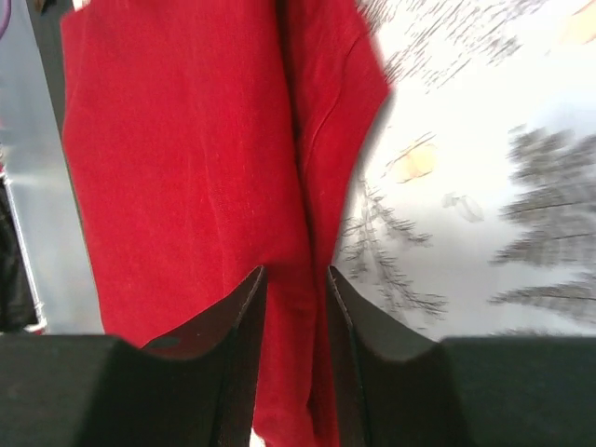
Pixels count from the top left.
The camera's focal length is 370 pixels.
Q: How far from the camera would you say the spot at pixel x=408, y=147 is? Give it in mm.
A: about 126 millimeters
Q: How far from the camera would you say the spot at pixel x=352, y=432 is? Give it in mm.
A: about 70 millimeters
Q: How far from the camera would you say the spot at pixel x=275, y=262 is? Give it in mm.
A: about 146 millimeters
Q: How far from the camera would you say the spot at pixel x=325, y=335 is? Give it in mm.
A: about 158 millimeters
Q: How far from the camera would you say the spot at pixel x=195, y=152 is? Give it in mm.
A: about 179 millimeters
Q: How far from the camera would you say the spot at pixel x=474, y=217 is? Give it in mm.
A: about 115 millimeters
